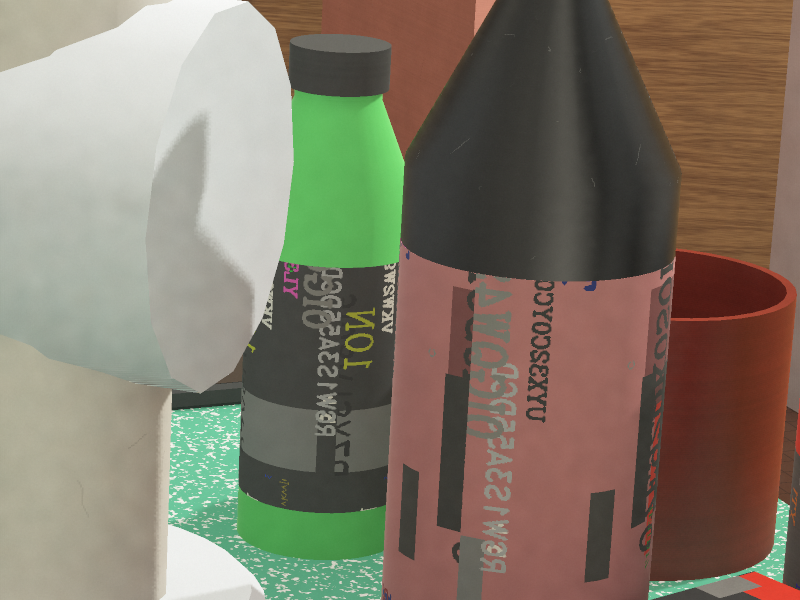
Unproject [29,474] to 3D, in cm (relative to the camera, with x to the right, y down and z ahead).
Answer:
(-8.9, 4.2, 66.6)

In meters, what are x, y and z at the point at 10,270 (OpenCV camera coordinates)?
(-0.090, -0.007, 0.641)

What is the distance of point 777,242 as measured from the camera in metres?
3.100

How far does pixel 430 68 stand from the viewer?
3031 millimetres

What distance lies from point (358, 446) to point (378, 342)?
32 mm

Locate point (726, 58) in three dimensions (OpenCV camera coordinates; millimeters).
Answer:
(412, -305, 3513)

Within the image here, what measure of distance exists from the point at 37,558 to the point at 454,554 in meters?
0.103

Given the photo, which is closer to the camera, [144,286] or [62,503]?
[144,286]

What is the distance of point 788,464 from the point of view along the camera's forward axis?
114.89 inches

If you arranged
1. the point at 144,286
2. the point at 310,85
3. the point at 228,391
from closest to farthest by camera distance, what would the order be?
the point at 144,286
the point at 310,85
the point at 228,391

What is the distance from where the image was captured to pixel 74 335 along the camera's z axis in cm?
64.8

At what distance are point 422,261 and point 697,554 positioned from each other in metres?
0.192

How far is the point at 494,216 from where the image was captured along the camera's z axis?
2.185 ft

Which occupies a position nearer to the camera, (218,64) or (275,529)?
(218,64)

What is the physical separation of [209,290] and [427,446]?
0.069 meters

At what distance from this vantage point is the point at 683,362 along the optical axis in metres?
0.815

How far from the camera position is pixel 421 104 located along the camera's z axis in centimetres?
306.0

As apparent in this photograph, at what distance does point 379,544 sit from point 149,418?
0.176 m

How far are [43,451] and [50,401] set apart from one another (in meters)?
0.013

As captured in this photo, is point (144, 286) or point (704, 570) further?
point (704, 570)

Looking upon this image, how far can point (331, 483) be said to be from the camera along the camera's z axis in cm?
82.9

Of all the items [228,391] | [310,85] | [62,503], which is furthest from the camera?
[228,391]

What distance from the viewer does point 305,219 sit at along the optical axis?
2.652 ft
